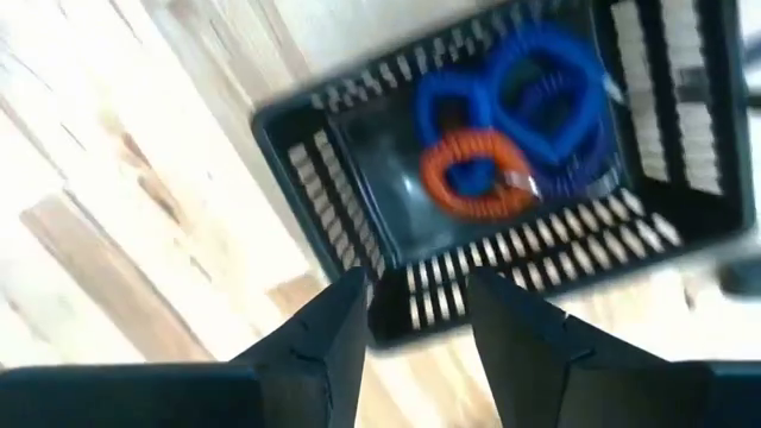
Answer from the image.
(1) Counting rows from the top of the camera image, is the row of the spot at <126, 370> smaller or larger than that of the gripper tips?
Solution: larger
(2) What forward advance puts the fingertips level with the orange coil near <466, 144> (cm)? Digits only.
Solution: 6
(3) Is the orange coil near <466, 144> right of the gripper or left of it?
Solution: right
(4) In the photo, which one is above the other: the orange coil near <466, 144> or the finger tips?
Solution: the orange coil near <466, 144>
